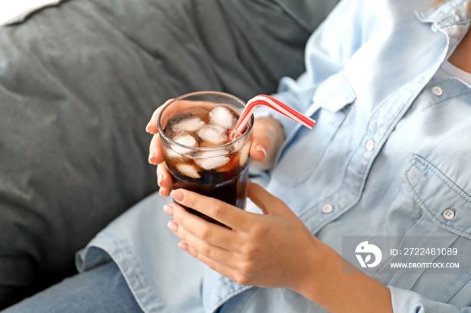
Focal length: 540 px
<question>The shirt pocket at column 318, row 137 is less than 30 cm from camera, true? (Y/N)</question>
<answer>N.</answer>
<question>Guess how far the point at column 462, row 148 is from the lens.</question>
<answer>Approximately 51.4 cm.</answer>
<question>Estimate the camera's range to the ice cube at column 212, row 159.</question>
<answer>Approximately 46.1 cm.</answer>
